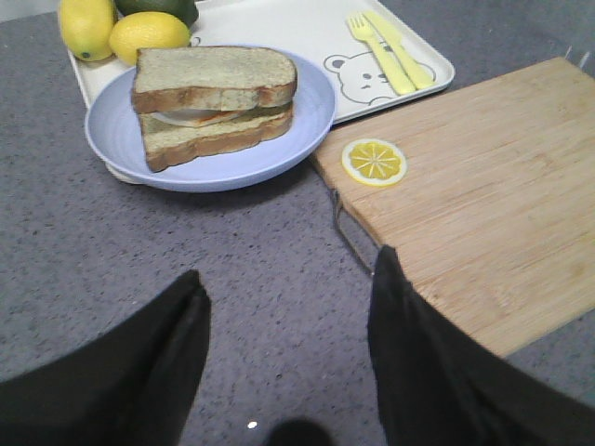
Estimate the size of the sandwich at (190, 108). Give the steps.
Real size: about 13.7 cm
Endpoints: (135, 110), (292, 105)
Apparent size = sqrt((292 - 135)^2 + (110 - 105)^2) = 157 px
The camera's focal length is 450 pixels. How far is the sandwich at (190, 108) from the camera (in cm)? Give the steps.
Distance = focal length * real size / apparent size = 450 * 13.7 / 157 = 39.3 cm
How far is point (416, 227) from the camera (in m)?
0.366
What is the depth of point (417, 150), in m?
0.421
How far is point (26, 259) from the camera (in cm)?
35.9
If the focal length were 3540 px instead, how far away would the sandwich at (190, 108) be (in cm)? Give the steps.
Distance = focal length * real size / apparent size = 3540 * 13.7 / 157 = 308.9 cm
